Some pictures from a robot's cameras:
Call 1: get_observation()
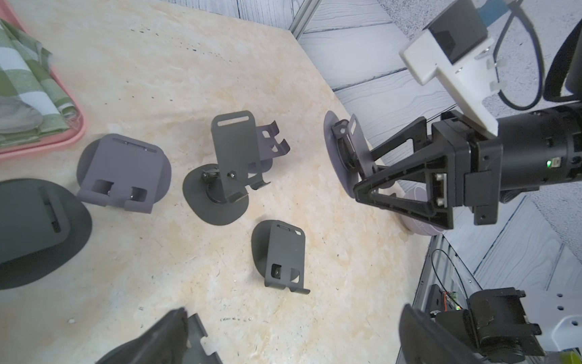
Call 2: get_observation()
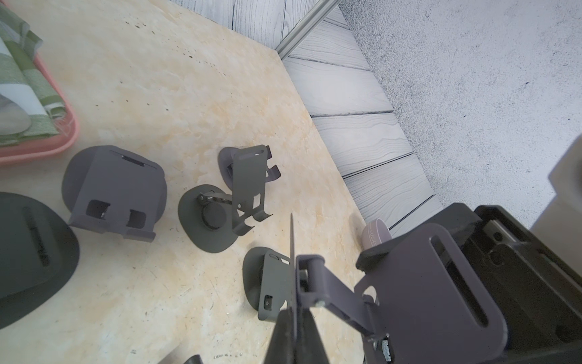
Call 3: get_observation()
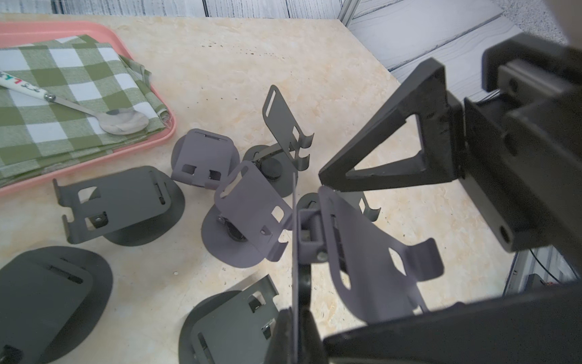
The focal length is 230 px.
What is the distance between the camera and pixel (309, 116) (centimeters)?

41.9 cm

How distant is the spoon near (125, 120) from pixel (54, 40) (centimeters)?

14.9 cm

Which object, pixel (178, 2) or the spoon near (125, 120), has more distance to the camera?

pixel (178, 2)

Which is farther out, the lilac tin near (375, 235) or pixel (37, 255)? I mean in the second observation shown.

the lilac tin near (375, 235)

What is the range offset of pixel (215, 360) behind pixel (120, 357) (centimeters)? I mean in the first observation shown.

12.9 cm

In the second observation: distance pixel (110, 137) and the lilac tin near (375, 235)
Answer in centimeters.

55.4 cm

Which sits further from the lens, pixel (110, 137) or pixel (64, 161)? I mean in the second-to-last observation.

pixel (110, 137)

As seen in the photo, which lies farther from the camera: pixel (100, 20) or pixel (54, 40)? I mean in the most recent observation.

pixel (100, 20)

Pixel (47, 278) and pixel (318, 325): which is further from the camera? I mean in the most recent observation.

pixel (318, 325)

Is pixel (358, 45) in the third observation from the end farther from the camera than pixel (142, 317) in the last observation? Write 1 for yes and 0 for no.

1

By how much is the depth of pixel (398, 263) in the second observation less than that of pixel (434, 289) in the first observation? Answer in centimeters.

35.2 cm

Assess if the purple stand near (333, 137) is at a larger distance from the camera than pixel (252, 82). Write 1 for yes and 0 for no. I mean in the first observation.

0

